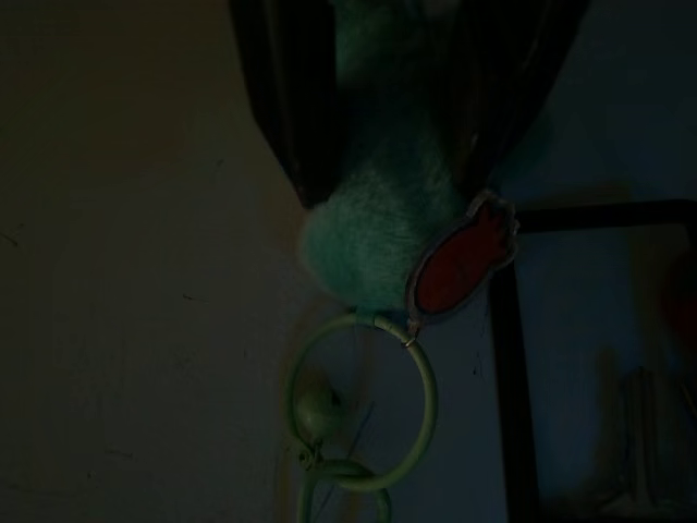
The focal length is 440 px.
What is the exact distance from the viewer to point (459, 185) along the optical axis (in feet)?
0.281

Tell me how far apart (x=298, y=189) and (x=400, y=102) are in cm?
2.6

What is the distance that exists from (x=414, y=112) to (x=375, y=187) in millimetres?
16

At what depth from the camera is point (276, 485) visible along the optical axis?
12.4 cm

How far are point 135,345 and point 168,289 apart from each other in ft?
0.064

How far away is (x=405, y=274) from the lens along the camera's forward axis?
3.52 inches

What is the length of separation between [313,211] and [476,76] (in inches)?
1.67

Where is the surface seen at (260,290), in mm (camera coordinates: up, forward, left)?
(-10, 137, 27)

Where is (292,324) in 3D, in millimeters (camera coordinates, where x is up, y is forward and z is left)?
(-20, 133, 17)

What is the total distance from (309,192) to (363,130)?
0.016 metres

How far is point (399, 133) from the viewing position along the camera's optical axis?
84 millimetres

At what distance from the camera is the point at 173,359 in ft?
0.439

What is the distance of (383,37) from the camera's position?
0.298 ft

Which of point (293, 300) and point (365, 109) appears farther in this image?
point (293, 300)

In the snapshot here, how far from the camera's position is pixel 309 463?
0.107 m

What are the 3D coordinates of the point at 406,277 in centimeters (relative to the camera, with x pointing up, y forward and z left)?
(-0.4, 9.0, -1.2)

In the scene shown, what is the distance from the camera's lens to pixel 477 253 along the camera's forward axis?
0.312 feet

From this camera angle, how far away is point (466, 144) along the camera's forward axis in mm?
79

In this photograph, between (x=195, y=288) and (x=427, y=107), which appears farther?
(x=195, y=288)

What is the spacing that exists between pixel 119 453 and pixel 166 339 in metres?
0.034
